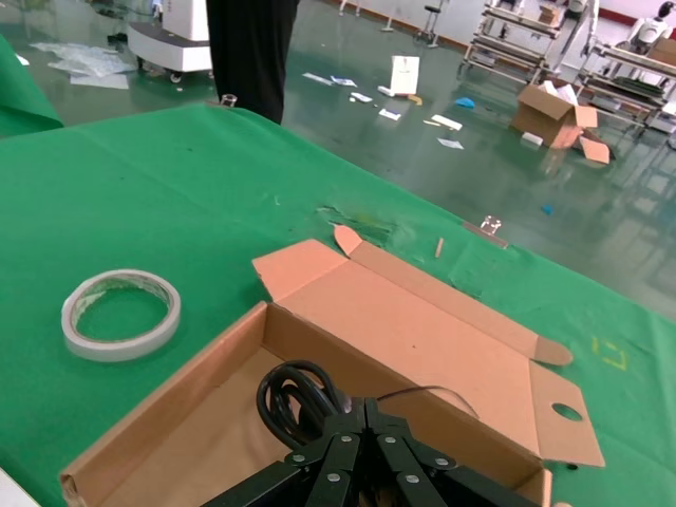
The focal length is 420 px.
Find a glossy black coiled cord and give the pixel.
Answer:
(297, 397)

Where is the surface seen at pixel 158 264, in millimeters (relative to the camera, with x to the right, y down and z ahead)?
(-183, 9, 416)

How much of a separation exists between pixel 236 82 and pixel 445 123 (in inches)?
100.46

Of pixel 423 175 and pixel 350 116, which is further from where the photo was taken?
pixel 350 116

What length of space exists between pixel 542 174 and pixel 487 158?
1.538ft

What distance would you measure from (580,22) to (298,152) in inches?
244.87

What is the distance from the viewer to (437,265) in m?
0.54

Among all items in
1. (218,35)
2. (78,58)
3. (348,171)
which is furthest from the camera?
(78,58)

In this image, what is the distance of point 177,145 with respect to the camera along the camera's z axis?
2.028 feet

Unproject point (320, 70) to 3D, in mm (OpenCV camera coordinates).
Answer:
(-190, -1796, 3982)

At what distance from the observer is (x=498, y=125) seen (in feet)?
13.24

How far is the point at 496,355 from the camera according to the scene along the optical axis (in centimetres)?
42.0

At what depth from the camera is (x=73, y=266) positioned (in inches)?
15.15

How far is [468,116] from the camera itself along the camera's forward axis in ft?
13.10

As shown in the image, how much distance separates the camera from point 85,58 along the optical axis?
2667 millimetres

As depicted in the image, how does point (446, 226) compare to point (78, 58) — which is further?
point (78, 58)

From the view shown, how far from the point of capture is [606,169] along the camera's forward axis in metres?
3.84

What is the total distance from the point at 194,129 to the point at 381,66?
4476 mm
